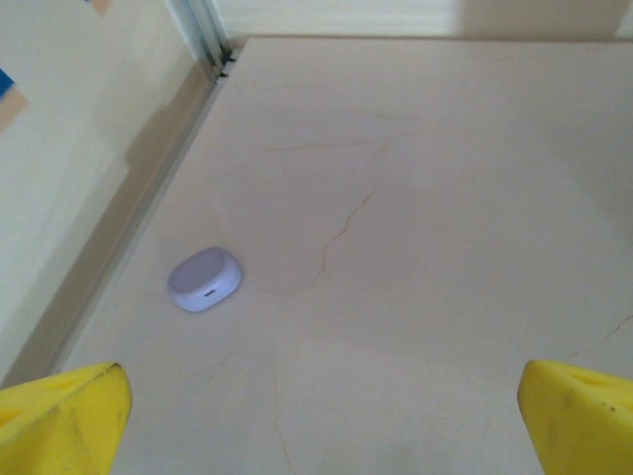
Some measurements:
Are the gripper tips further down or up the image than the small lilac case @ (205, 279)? Down.
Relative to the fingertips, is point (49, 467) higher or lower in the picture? Lower.
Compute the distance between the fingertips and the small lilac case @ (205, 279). 234 millimetres.
